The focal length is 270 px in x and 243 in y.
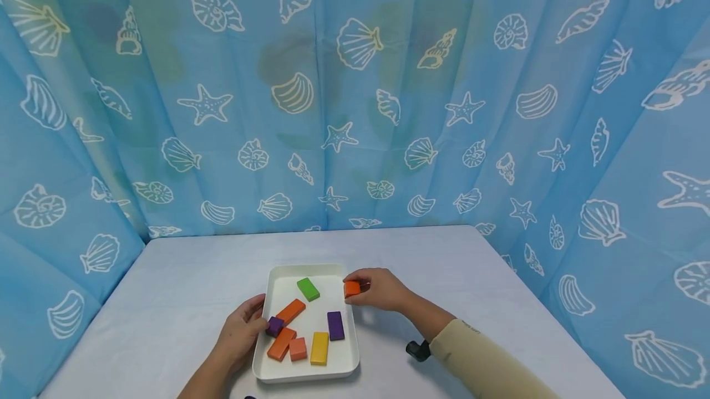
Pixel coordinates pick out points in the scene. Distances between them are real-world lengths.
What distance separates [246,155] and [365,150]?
0.980 feet

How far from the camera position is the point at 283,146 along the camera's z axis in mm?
682

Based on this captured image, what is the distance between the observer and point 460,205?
2.899 ft

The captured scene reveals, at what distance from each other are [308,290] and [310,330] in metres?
0.11

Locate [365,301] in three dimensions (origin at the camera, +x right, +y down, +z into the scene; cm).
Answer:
(3.3, 22.1, 54.1)

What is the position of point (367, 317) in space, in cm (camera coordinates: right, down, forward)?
(4.1, 28.6, 60.7)

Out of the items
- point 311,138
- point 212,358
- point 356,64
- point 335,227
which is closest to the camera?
point 212,358

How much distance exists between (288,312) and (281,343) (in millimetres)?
72

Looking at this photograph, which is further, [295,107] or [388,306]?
[295,107]

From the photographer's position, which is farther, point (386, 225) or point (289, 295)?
point (386, 225)

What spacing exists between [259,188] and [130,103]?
328 mm

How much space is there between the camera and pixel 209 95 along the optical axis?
57.3 centimetres

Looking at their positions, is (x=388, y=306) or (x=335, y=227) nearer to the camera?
(x=388, y=306)

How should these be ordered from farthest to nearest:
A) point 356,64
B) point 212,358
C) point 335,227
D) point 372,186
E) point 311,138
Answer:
point 335,227, point 372,186, point 311,138, point 356,64, point 212,358

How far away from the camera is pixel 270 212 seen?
788 millimetres

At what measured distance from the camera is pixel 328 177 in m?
0.77

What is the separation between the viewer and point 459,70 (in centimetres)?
64.5

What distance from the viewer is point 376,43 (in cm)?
57.4

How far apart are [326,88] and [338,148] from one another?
0.17 meters

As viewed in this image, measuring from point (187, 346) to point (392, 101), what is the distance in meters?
0.70

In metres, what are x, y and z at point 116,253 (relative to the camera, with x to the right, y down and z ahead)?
(-0.542, 0.137, 0.642)

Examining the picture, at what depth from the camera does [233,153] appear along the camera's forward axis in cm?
66.4

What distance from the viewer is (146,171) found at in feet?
2.20
